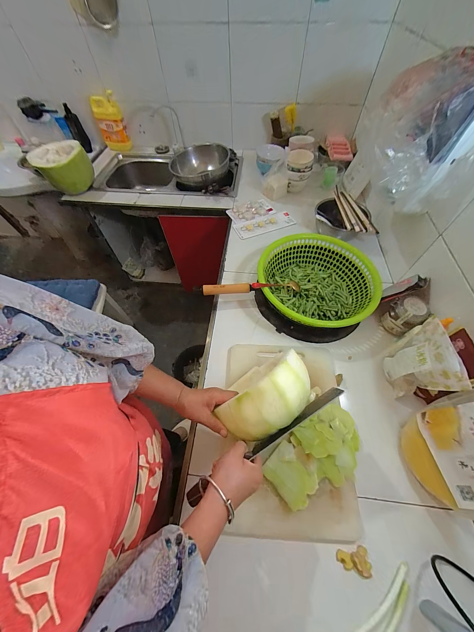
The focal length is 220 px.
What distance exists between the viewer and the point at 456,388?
0.415 meters

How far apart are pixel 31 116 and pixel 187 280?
3.870ft

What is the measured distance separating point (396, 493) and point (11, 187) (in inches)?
78.33

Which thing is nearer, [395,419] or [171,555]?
[171,555]

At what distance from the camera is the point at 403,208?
2.070 feet

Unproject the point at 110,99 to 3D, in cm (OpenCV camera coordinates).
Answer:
(-63.1, -108.2, 110.5)

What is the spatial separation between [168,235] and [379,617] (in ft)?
4.838

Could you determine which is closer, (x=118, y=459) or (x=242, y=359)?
(x=118, y=459)

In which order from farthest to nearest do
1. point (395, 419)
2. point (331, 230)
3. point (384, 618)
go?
1. point (331, 230)
2. point (395, 419)
3. point (384, 618)

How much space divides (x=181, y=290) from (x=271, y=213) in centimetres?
92.7

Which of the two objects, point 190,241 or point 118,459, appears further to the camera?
point 190,241

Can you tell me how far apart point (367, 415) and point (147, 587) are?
524 millimetres

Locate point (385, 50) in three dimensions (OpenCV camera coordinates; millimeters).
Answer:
(593, -1061, 884)

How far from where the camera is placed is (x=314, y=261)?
2.642ft

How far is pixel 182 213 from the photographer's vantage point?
104.8cm

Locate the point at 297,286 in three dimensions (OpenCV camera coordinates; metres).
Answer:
(0.184, -0.089, 0.671)

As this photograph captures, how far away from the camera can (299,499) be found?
442mm

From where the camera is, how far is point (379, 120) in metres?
0.550

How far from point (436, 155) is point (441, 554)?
0.813m

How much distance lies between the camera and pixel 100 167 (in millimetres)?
1358

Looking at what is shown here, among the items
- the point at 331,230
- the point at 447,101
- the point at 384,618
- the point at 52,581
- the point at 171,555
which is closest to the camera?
the point at 52,581

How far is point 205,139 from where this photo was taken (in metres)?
1.408

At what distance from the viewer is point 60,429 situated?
208 millimetres
